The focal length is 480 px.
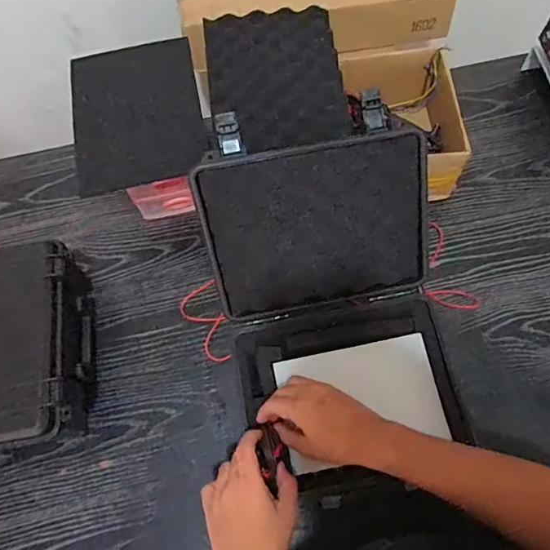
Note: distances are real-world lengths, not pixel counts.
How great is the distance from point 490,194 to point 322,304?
0.392 m

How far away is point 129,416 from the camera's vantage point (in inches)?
27.91

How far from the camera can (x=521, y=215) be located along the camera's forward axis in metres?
0.793

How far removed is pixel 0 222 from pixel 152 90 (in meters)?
0.344

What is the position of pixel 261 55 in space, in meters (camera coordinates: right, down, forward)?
(-0.018, -0.332, 0.725)

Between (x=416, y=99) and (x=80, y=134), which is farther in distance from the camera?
(x=416, y=99)

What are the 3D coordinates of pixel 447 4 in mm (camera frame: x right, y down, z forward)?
(368, -574, 991)

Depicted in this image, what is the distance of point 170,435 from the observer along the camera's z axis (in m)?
0.695

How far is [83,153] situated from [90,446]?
0.412m

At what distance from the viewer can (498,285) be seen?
0.733 meters

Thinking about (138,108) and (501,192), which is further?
(501,192)

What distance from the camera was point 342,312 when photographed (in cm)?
64.8

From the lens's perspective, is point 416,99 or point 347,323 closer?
point 347,323

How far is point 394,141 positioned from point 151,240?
0.446m

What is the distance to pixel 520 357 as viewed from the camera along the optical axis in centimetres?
68.9

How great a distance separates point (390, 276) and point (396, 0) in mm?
680

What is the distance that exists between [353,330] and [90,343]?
1.276 feet

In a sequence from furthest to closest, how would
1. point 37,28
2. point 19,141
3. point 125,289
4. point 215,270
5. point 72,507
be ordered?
1. point 19,141
2. point 37,28
3. point 125,289
4. point 72,507
5. point 215,270

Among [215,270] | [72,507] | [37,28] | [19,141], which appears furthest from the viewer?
[19,141]

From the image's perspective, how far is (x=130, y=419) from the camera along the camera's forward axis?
2.319 feet

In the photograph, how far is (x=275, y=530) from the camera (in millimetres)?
501

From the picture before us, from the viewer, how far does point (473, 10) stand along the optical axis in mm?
1679

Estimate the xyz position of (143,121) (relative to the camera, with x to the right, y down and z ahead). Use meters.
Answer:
(-0.191, -0.225, 0.714)
